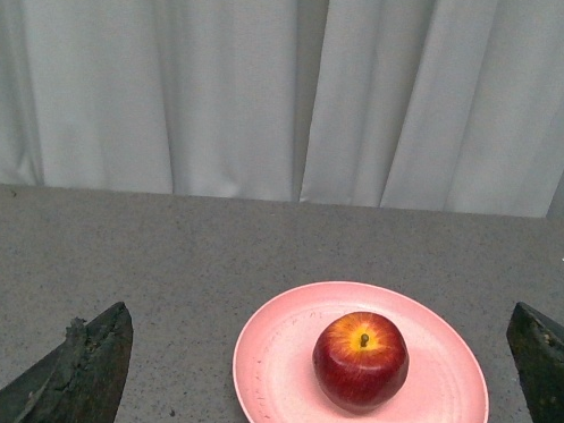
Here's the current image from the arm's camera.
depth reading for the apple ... 35.7 centimeters
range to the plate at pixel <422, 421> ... 38.6 centimeters
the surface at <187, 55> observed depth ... 61.5 centimeters
